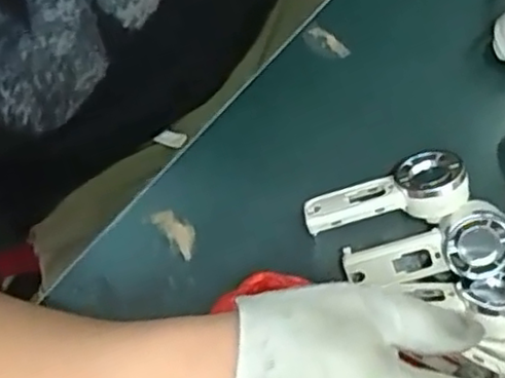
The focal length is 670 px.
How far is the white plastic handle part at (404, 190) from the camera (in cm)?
38.6
